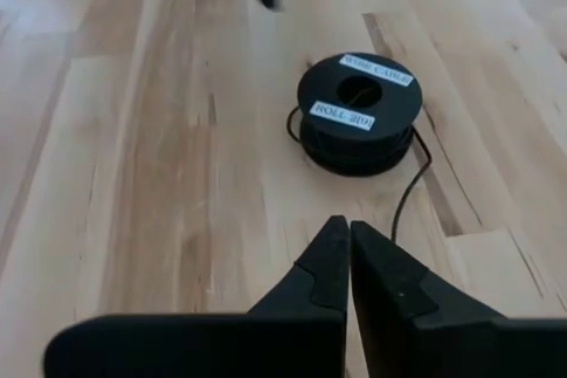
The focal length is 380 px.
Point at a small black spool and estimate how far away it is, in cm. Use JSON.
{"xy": [354, 150], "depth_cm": 19.4}
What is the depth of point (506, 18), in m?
0.30
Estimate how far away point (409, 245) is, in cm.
19.0
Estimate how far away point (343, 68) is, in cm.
21.0
